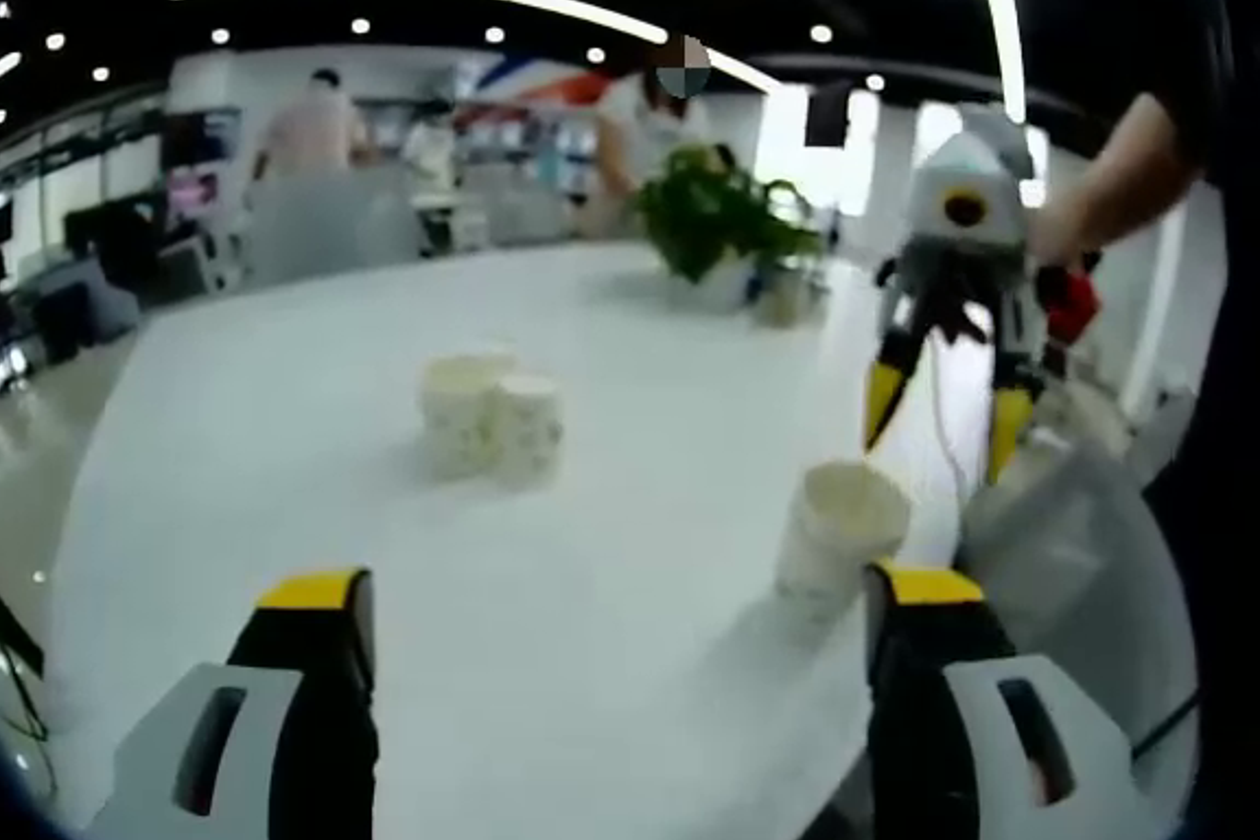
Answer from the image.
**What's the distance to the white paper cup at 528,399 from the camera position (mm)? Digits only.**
345

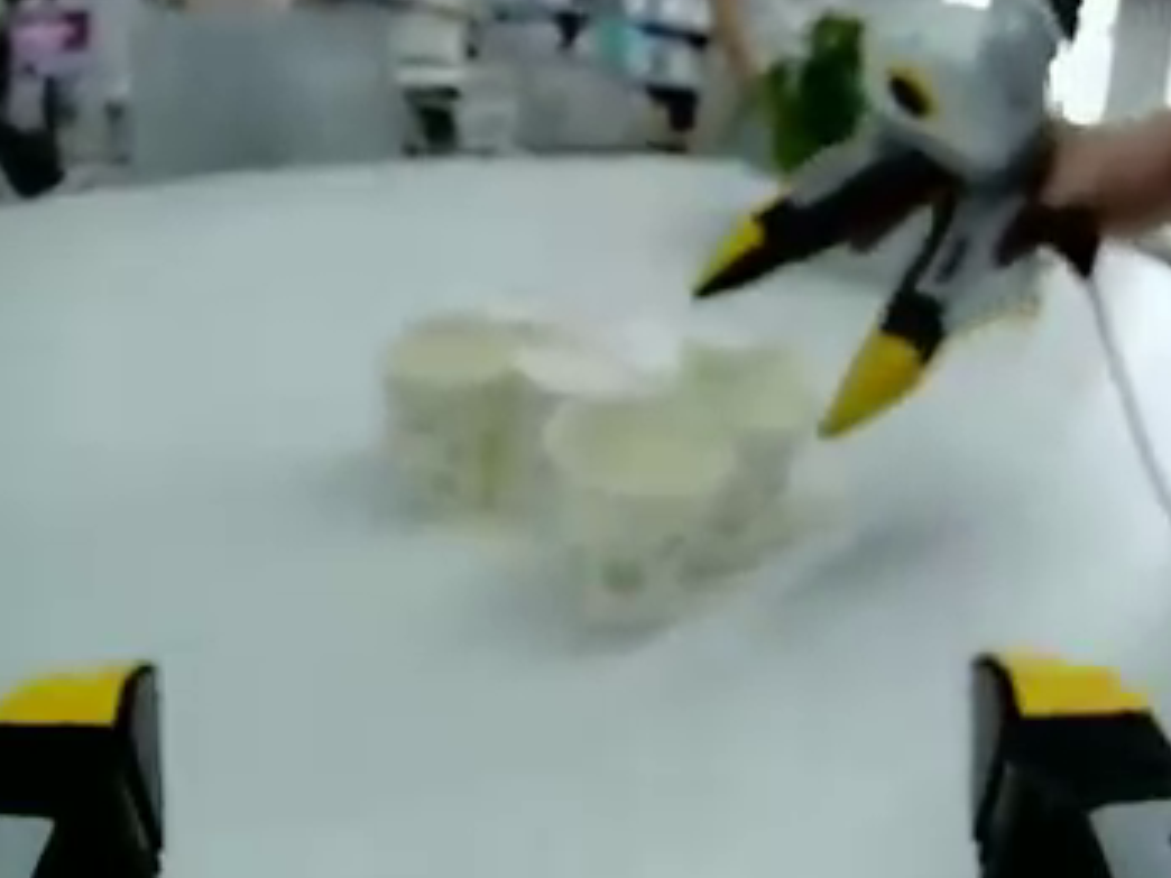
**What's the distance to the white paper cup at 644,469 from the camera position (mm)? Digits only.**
271

